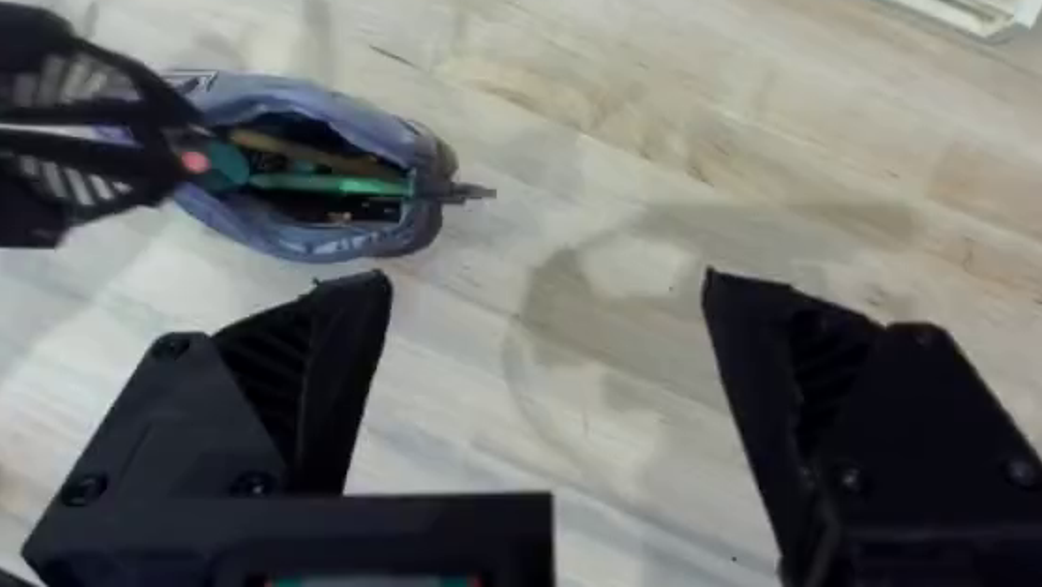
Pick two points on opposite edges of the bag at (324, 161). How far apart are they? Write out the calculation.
True size ≈ 10.2 cm
Opposite edges: (312, 263), (333, 90)
Size in pixels = √((333 − 312)² + (263 − 90)²) = 174 px
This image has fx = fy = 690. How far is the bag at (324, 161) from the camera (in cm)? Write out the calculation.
Distance from the camera = focal length × true size / size in pixels = 690 × 10.2 / 174 = 40.4 cm
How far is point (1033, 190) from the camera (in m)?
0.439
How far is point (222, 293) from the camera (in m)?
0.481
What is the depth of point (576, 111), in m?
0.461
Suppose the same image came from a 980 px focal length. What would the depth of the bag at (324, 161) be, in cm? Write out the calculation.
Distance from the camera = focal length × true size / size in pixels = 980 × 10.2 / 174 = 57.4 cm
